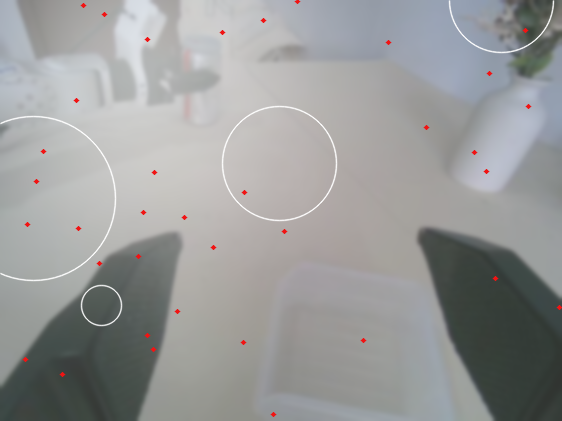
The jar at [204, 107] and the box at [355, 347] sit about thirty-six centimetres from each other.
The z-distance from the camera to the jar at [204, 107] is forty-seven centimetres.
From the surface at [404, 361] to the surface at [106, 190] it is thirty-one centimetres.
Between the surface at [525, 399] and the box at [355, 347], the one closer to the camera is the surface at [525, 399].
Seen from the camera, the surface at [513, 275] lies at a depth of seven centimetres.
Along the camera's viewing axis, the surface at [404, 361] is twenty-four centimetres out.
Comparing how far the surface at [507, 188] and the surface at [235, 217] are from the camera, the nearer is the surface at [235, 217].
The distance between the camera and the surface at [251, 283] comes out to twenty-eight centimetres.
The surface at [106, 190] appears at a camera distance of thirty-five centimetres.
